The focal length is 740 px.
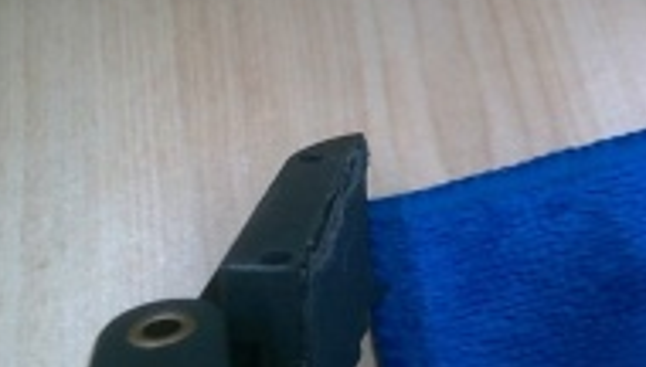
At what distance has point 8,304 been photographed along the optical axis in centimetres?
11.6

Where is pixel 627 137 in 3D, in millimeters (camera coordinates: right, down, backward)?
(52, -8, -119)

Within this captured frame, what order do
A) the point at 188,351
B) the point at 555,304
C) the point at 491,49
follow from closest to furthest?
the point at 188,351
the point at 555,304
the point at 491,49

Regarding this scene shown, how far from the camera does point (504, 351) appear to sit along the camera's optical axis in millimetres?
106

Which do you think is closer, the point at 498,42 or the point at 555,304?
the point at 555,304

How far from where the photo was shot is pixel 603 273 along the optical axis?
109 millimetres

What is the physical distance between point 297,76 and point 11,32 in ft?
0.161

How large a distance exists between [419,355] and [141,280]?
0.138 ft

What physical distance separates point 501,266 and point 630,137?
0.109 ft

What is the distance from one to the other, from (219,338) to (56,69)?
8.2cm

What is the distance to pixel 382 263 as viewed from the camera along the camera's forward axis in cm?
11.3

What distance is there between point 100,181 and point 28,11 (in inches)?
1.44

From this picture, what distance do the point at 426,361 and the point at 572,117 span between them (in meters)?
0.049

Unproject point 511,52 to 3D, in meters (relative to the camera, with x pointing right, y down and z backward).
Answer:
(0.034, -0.023, -0.128)

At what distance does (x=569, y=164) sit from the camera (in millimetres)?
117

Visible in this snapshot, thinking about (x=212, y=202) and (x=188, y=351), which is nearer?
(x=188, y=351)

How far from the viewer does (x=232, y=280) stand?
7.1 cm

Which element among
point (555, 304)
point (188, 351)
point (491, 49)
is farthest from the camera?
point (491, 49)

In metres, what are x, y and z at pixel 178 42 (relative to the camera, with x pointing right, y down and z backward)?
(-0.024, -0.025, -0.133)

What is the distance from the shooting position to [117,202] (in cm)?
12.1

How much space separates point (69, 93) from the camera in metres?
0.130

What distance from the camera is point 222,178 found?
0.122 m

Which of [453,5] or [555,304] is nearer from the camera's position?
[555,304]
